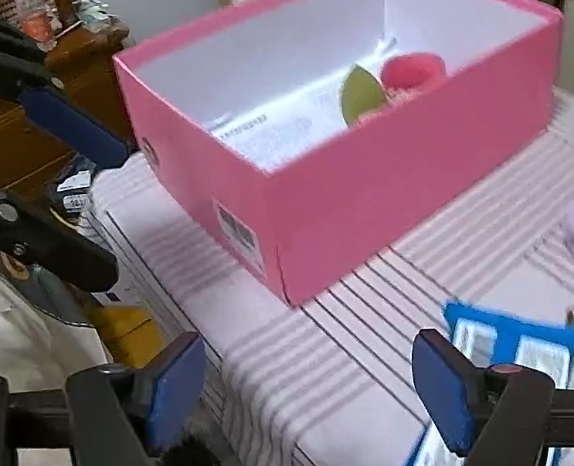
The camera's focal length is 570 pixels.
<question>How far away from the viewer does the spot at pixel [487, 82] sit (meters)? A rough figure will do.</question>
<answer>0.36 m.</answer>
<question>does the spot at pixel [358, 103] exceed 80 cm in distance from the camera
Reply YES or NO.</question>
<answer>NO.</answer>
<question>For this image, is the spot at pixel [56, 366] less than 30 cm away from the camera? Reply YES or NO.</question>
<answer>NO.</answer>
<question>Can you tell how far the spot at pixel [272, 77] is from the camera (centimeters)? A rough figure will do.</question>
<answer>51 cm.</answer>
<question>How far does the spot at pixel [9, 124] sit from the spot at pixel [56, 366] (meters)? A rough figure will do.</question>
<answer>0.58 m.</answer>
